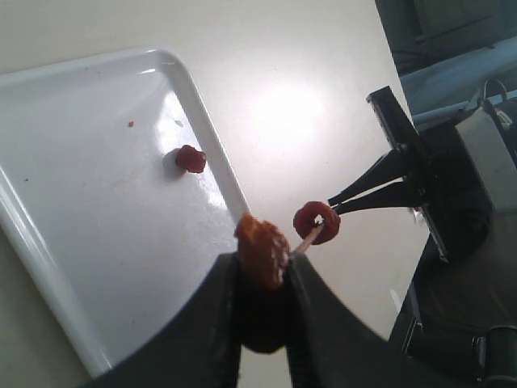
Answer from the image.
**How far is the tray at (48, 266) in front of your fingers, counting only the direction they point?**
11.0 cm.

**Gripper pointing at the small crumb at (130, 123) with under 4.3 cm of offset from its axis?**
No.

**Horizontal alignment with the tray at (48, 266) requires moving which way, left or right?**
Left.

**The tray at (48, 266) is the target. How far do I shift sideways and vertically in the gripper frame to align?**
Left by 12.9 cm, down by 6.6 cm.

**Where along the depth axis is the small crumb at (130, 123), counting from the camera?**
31.2 cm.

